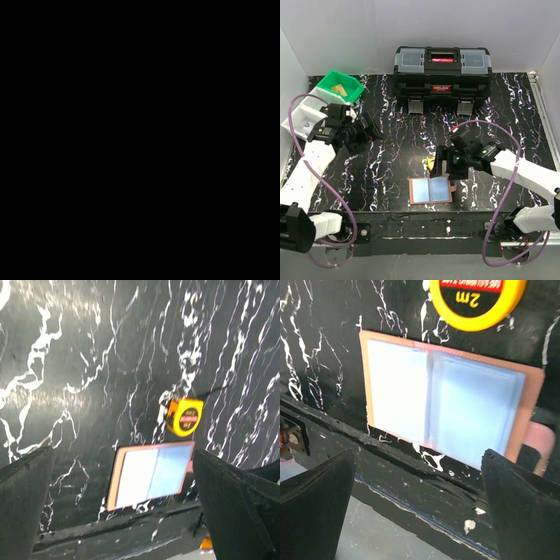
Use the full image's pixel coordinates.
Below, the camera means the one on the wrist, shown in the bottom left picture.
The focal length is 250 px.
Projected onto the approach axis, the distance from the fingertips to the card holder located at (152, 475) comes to 11 cm.
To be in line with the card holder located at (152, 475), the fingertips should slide 4 cm to the right.
